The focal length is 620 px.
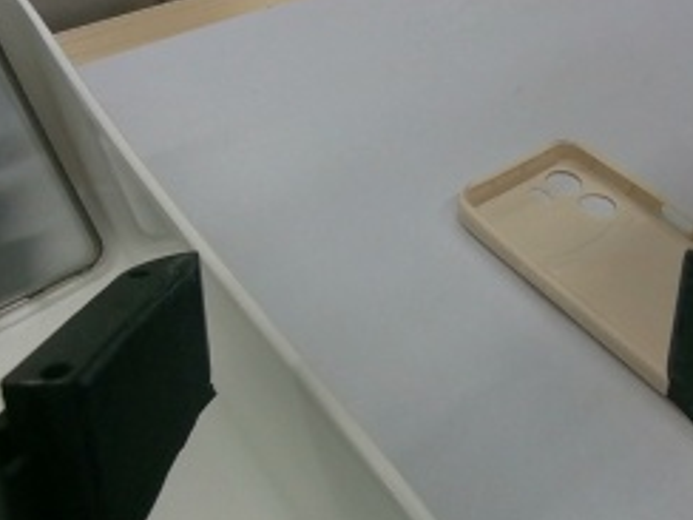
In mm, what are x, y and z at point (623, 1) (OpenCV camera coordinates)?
(207, -193, 438)

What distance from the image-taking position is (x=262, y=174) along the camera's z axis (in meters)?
0.307

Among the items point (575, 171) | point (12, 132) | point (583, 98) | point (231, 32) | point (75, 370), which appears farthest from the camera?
point (231, 32)

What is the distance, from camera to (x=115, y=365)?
0.072 metres

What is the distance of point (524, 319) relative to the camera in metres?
0.240

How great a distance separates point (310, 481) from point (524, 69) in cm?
30.6

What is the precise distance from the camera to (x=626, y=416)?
0.688 ft

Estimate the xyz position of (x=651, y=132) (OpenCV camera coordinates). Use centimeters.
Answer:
(16.9, -7.1, 32.7)

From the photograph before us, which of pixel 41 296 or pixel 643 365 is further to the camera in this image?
pixel 41 296

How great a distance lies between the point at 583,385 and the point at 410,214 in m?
0.109

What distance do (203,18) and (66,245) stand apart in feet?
0.928

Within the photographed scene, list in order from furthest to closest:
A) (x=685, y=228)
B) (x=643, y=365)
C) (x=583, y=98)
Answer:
(x=583, y=98) → (x=685, y=228) → (x=643, y=365)

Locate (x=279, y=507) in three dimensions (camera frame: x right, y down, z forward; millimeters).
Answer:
(-20, 75, 191)

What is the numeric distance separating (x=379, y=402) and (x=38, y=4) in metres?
2.202

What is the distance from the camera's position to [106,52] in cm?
44.1

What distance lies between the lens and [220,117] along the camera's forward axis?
342 millimetres

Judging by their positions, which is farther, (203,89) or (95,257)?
(203,89)

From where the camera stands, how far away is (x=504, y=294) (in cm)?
24.9

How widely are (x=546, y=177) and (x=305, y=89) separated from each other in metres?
0.150

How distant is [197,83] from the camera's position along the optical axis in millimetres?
368

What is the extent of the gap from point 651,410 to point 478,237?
100 millimetres

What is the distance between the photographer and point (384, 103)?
1.146 feet

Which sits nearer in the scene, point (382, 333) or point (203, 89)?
point (382, 333)
